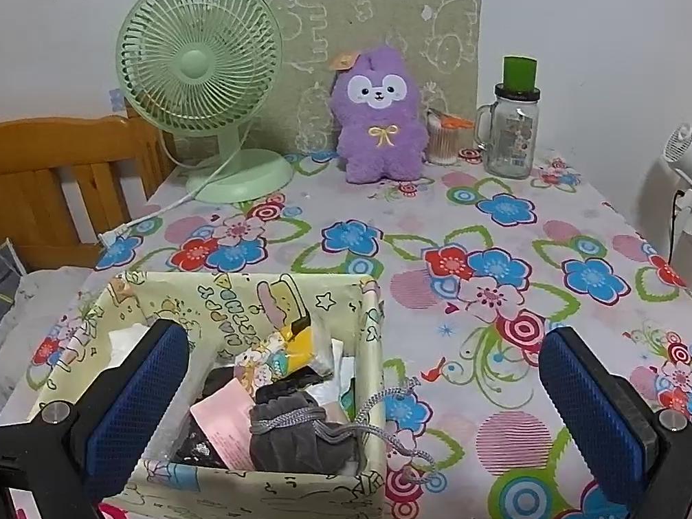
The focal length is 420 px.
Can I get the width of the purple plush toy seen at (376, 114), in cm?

13.2 centimetres

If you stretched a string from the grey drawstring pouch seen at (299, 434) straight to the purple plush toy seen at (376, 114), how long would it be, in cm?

49.5 centimetres

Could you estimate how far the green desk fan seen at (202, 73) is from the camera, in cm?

46.7 centimetres

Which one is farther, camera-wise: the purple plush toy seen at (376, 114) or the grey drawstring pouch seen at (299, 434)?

The purple plush toy

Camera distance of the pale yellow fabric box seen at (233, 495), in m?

0.155 metres

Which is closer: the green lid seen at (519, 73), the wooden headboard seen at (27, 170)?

The green lid

